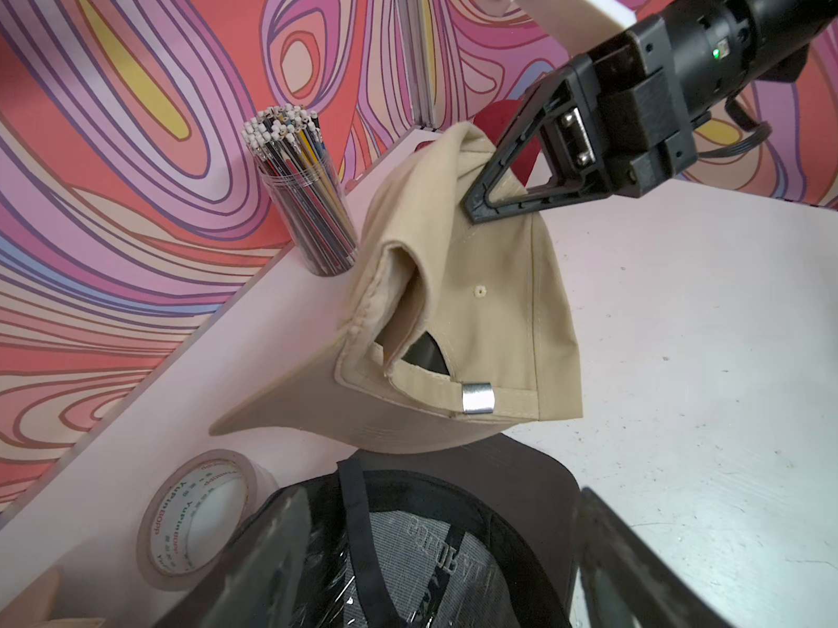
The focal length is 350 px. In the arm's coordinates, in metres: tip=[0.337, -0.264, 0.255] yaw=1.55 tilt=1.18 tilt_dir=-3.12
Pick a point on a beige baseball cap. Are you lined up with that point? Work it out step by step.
Beige baseball cap: pixel (466, 282)
Going straight down, the gripper lands at: (467, 586)
Offset right in the image ~ 0.013 m
Offset up in the image ~ 0.143 m
Image right, in the arm's axes = (cos(yaw), sin(yaw)) = (cos(1.55), sin(1.55)) = (0.021, 1.000)
Image up, in the arm's axes = (-sin(yaw), cos(yaw)) = (-1.000, 0.021)
Move = offset right * image right + offset up * image up = 0.013 * (0.021, 1.000) + 0.143 * (-1.000, 0.021) = (-0.143, 0.016) m
Goal = tip + move = (0.337, -0.264) + (-0.143, 0.016) = (0.194, -0.248) m
Length of the move = sqrt((-0.143)**2 + 0.016**2) = 0.144 m
Lined up (within 0.02 m)? 0.144 >= 0.02, so no
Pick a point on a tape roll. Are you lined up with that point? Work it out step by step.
Tape roll: pixel (219, 487)
Going straight down, the gripper lands at: (467, 586)
Offset right in the image ~ -0.239 m
Offset up in the image ~ 0.075 m
Image right, in the arm's axes = (cos(yaw), sin(yaw)) = (cos(1.55), sin(1.55)) = (0.021, 1.000)
Image up, in the arm's axes = (-sin(yaw), cos(yaw)) = (-1.000, 0.021)
Move = offset right * image right + offset up * image up = -0.239 * (0.021, 1.000) + 0.075 * (-1.000, 0.021) = (-0.080, -0.237) m
Goal = tip + move = (0.337, -0.264) + (-0.080, -0.237) = (0.257, -0.501) m
Length of the move = sqrt((-0.080)**2 + (-0.237)**2) = 0.250 m
Lined up (within 0.02 m)? 0.250 >= 0.02, so no
